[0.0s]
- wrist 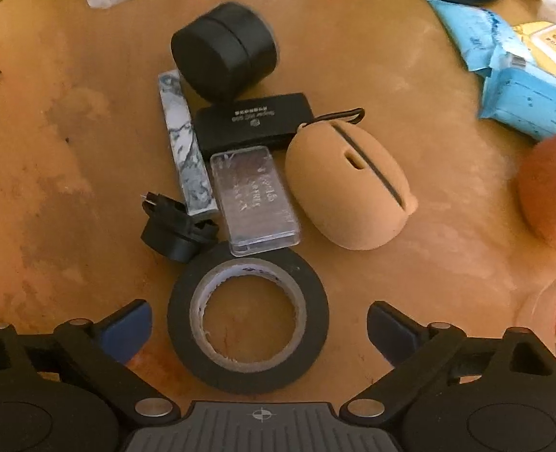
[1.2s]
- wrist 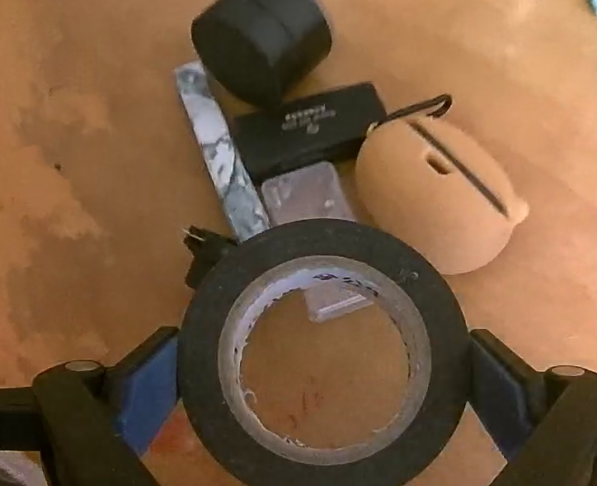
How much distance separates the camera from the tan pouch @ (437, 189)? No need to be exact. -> 9 inches.
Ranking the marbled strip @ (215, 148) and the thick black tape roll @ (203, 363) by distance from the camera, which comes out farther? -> The marbled strip.
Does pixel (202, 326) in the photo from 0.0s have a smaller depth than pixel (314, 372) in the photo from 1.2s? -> Yes.
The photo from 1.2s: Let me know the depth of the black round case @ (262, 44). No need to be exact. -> 10 inches.
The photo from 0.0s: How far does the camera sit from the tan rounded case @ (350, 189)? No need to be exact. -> 6 inches.
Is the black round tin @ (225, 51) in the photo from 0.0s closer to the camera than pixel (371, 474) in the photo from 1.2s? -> No.
